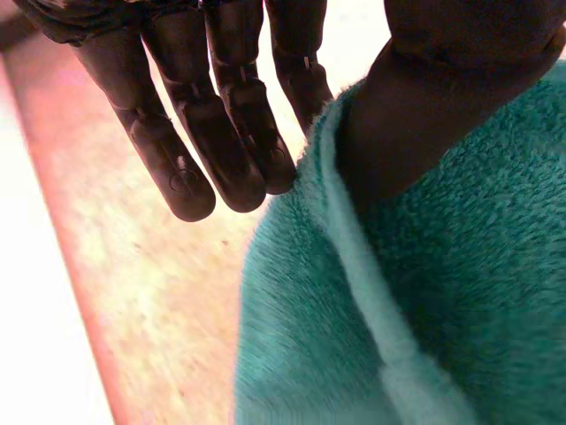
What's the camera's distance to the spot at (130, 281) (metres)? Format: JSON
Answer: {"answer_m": 0.637}
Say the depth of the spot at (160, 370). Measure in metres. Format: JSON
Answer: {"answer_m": 0.563}
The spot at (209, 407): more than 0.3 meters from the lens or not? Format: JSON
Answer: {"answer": true}
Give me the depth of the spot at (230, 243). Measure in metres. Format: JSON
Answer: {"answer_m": 0.633}
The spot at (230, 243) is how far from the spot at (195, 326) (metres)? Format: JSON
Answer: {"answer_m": 0.154}
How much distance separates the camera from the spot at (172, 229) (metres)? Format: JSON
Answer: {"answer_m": 0.665}
